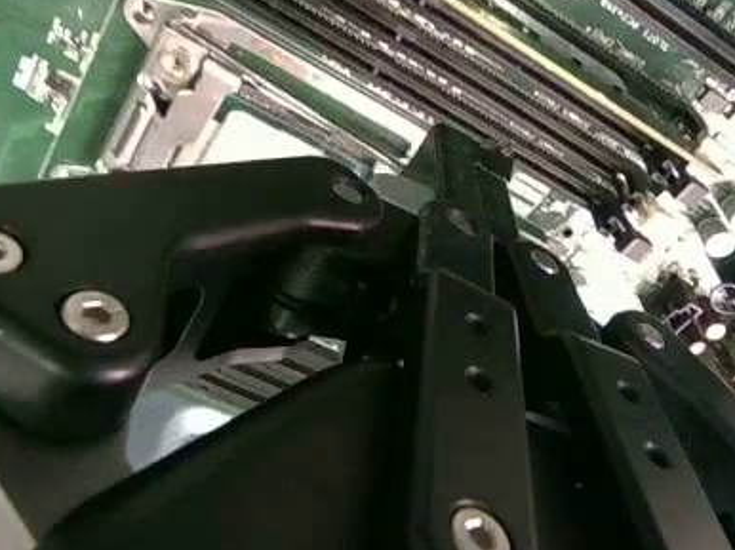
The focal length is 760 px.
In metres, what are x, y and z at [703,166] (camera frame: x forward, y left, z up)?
(0.161, -0.074, 0.024)

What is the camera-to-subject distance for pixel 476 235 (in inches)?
4.69

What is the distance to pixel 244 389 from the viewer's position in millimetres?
252

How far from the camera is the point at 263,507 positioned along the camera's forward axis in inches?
2.66

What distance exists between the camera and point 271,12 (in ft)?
0.560

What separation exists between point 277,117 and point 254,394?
0.331 ft

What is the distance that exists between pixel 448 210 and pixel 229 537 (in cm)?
7.1

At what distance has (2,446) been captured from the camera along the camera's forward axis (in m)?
0.071

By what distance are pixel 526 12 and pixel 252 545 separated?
0.443ft

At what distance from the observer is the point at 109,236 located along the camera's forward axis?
83 millimetres

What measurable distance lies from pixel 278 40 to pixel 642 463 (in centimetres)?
13.5

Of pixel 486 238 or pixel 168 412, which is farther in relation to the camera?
pixel 168 412

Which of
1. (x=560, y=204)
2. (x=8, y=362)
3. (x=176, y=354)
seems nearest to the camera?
(x=8, y=362)

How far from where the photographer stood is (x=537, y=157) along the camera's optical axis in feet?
0.625

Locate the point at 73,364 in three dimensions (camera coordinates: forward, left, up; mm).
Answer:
(68, 26, -8)

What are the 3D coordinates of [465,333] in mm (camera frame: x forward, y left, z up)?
(91, -12, -7)

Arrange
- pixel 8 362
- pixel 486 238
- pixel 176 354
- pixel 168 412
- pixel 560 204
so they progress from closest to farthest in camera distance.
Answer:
1. pixel 8 362
2. pixel 176 354
3. pixel 486 238
4. pixel 560 204
5. pixel 168 412

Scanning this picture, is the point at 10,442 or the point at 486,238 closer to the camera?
the point at 10,442

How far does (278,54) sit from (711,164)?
0.342 feet

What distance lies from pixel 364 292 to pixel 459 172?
0.039 m

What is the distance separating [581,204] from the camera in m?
0.198

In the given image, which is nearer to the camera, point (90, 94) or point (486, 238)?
point (486, 238)

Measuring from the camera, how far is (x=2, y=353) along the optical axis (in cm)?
6.8
